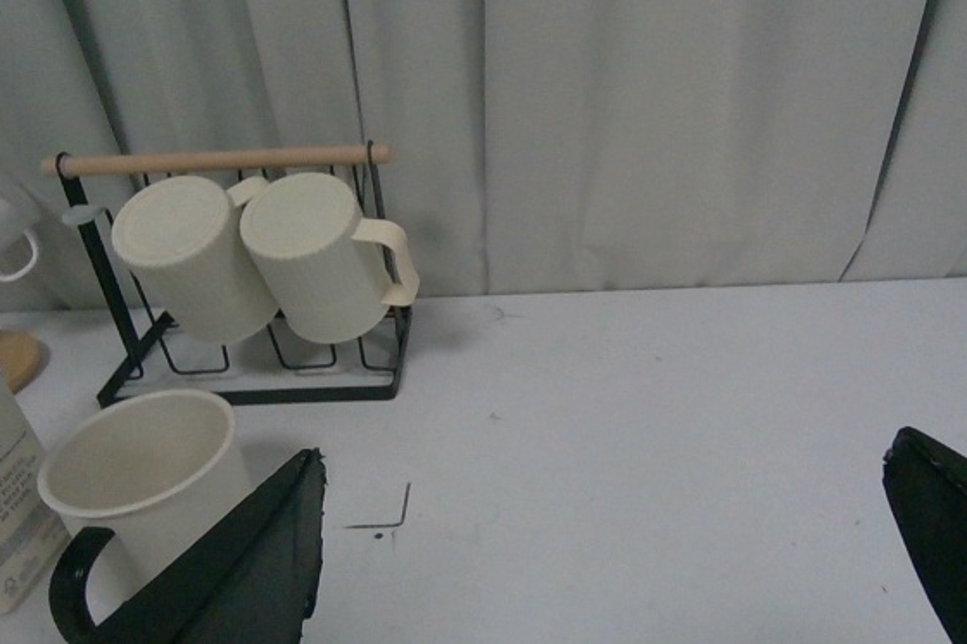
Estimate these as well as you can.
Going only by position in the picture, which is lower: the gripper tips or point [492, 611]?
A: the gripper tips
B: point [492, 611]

B: point [492, 611]

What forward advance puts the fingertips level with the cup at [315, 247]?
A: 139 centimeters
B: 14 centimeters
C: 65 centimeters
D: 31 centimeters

D: 31 centimeters

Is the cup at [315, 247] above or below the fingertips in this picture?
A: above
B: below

A: above

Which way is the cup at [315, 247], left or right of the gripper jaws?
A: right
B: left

B: left

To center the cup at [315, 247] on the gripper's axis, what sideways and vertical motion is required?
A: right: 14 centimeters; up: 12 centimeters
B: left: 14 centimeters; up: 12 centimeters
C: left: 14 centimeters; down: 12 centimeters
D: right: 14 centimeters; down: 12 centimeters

C: left: 14 centimeters; down: 12 centimeters

